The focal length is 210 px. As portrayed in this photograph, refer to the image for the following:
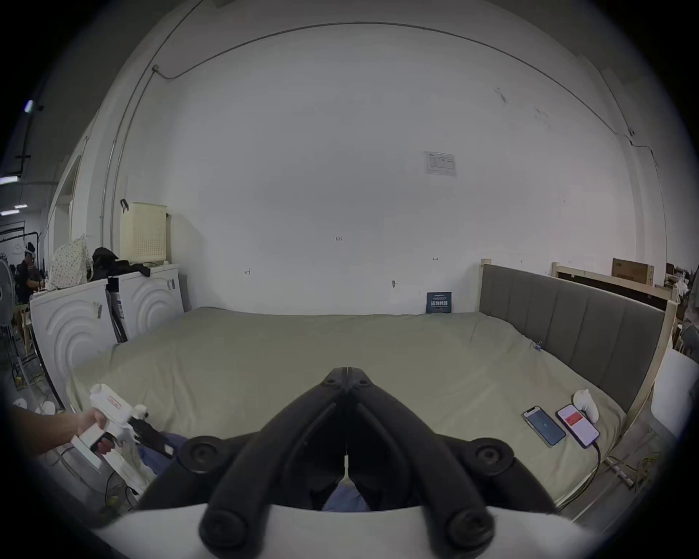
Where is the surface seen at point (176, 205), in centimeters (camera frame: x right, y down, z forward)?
(-147.3, -63.5, 127.9)

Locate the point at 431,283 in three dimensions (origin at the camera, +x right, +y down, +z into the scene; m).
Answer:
(0.522, 0.023, 1.264)

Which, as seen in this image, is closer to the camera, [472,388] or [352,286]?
[472,388]

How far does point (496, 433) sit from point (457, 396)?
0.557 feet

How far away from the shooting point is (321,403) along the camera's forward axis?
0.248 ft

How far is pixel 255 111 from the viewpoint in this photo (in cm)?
112.1

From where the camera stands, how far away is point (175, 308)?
3.851 ft

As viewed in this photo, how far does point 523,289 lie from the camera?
0.743 meters

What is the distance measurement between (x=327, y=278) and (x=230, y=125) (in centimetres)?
145.5

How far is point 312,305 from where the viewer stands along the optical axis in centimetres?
132.4

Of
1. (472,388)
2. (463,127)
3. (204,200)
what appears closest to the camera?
(472,388)

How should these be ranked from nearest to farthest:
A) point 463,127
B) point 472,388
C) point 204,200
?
point 472,388 → point 463,127 → point 204,200

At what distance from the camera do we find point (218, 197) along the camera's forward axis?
125.0cm

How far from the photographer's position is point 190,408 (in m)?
0.384

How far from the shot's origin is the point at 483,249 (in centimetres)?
120.7

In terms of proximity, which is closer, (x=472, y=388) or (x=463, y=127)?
(x=472, y=388)

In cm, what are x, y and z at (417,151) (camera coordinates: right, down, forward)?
(44.1, -83.3, 113.5)

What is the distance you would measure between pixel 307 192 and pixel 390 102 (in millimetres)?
885

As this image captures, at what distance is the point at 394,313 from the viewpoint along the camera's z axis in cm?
130.9

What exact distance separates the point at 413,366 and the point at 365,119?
1449mm

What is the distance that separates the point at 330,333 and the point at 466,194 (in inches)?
47.68

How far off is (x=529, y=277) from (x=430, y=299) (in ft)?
2.148

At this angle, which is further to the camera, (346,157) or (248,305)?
(248,305)
